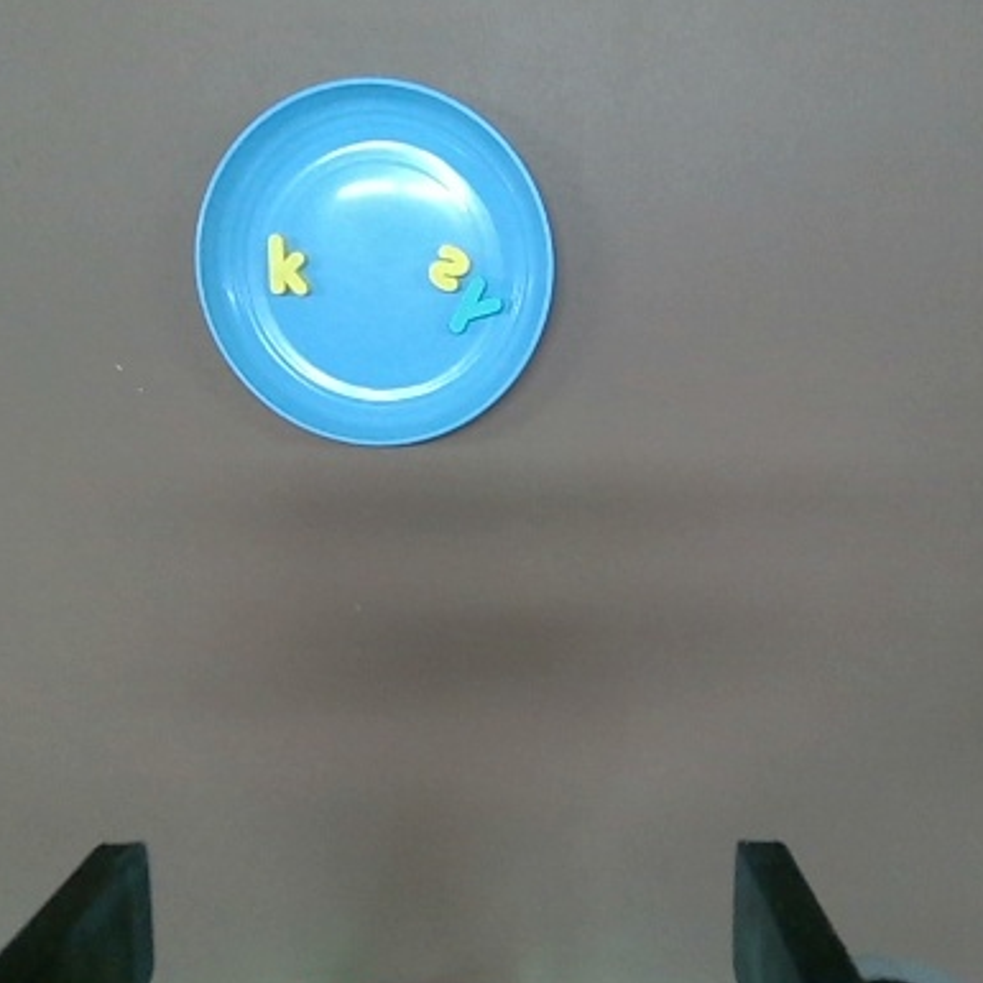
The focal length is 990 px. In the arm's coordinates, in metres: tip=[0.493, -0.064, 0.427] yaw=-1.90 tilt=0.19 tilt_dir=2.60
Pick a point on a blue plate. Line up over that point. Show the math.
Blue plate: at (374, 248)
Going straight down, the gripper lands at: (518, 397)
Offset right in the image ~ -0.080 m
Offset up in the image ~ 0.087 m
Image right, in the arm's axes = (cos(yaw), sin(yaw)) = (cos(-1.90), sin(-1.90)) = (-0.323, -0.946)
Image up, in the arm's axes = (-sin(yaw), cos(yaw)) = (0.946, -0.323)
Move = offset right * image right + offset up * image up = -0.080 * (-0.323, -0.946) + 0.087 * (0.946, -0.323) = (0.108, 0.048) m
Target = tip + move = (0.493, -0.064) + (0.108, 0.048) = (0.601, -0.016) m
Length of the move = sqrt(0.108**2 + 0.048**2) = 0.118 m
Lined up before the move (within 0.02 m)? 0.118 >= 0.02, so no
